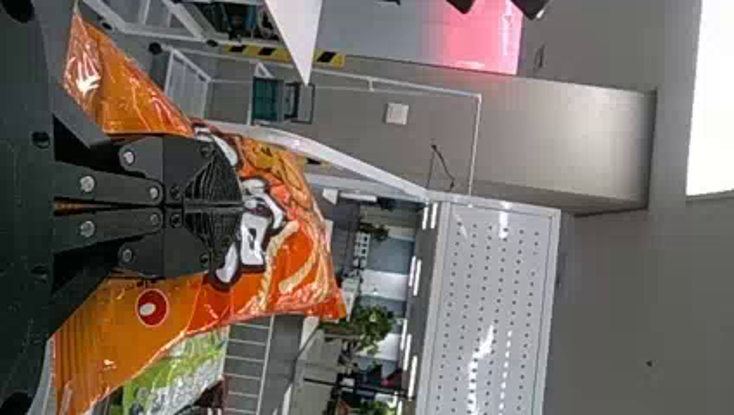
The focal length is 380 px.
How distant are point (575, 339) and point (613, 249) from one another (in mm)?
742

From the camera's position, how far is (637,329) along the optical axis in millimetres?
2104

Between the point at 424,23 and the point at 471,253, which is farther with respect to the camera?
the point at 424,23

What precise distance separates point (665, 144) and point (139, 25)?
8.828 ft

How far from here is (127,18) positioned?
5.117 ft

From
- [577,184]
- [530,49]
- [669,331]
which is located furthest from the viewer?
[530,49]

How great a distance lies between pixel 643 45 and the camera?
2487 mm

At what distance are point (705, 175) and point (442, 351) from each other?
6.675ft

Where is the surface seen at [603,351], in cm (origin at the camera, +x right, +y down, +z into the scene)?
(151.1, 93.6, 237.7)

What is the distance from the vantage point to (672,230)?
6.460 feet

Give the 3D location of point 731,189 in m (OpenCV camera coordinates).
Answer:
(1.638, -0.075, 1.671)

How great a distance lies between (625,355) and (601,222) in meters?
0.893

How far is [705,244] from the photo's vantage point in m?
1.764

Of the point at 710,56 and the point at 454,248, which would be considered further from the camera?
the point at 710,56

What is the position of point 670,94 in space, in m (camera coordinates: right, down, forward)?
(1.750, -0.646, 2.139)

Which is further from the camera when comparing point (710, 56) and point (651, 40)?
point (651, 40)

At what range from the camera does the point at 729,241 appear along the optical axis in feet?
5.400

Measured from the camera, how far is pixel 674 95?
2.107 m

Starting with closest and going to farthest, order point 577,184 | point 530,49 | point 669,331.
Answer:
point 669,331
point 577,184
point 530,49

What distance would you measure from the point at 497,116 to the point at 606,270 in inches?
50.18

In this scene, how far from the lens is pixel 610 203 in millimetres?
2292

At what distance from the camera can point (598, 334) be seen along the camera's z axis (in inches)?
96.67

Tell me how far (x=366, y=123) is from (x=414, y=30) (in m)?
0.706
